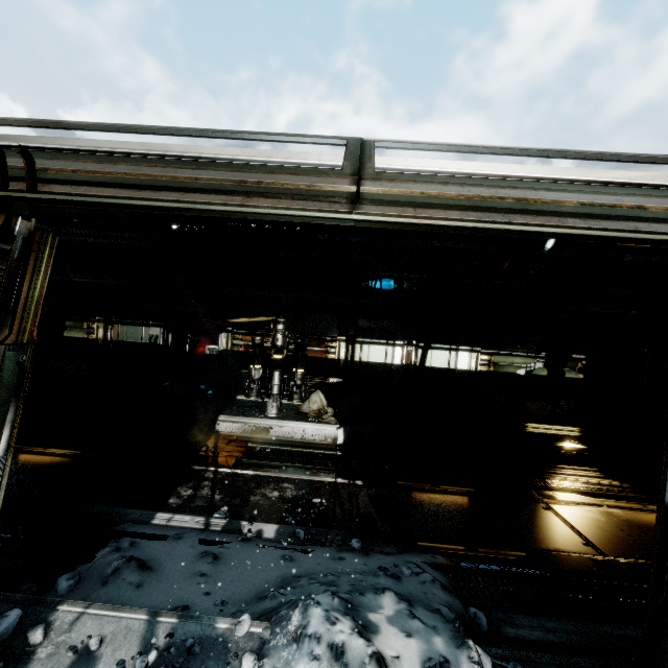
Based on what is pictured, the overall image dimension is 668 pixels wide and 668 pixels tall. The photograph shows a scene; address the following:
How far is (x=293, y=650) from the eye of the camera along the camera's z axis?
2.13m

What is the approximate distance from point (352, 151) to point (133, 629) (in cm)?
363

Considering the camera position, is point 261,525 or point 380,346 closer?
point 261,525

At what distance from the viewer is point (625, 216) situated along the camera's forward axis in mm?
1643

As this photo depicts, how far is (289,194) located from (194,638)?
2992 mm

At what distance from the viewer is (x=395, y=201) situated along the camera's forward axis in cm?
168

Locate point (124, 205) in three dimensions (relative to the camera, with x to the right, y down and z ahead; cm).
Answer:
(-95, -59, 152)

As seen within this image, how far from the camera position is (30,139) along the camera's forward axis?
453 cm

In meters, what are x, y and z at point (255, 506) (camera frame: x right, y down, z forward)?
(-1.15, 2.53, 4.89)

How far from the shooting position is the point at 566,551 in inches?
173

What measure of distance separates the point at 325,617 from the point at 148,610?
137 centimetres

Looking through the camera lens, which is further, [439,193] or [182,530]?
[182,530]

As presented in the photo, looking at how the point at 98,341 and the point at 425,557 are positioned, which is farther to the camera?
the point at 98,341

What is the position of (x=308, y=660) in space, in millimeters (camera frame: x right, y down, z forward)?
(-157, 2003, 2051)

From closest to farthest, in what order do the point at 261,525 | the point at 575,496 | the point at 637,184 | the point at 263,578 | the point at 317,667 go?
the point at 317,667 < the point at 637,184 < the point at 263,578 < the point at 261,525 < the point at 575,496

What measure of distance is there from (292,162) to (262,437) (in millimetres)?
6236

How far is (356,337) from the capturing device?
9.67 metres

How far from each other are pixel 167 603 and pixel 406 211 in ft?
12.4

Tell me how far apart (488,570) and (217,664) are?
10.3 feet

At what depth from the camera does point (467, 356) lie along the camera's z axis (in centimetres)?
952

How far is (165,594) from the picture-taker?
3105mm

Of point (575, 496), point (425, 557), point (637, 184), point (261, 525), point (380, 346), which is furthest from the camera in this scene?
point (380, 346)

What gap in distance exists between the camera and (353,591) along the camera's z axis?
3.00m
